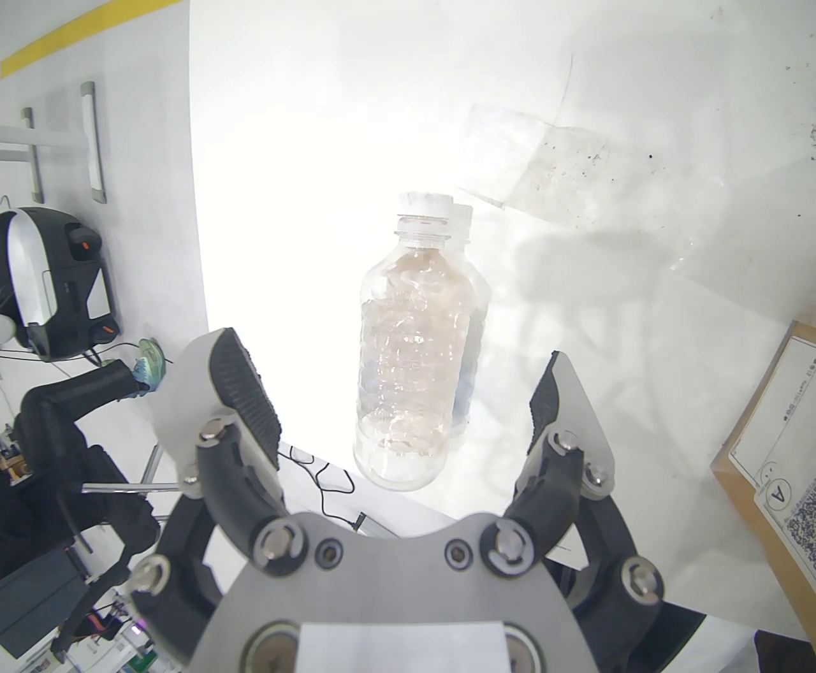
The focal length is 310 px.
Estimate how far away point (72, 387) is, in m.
1.18
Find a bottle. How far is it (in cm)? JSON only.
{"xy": [417, 297], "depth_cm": 16.5}
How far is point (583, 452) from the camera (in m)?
0.09
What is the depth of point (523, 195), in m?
0.17
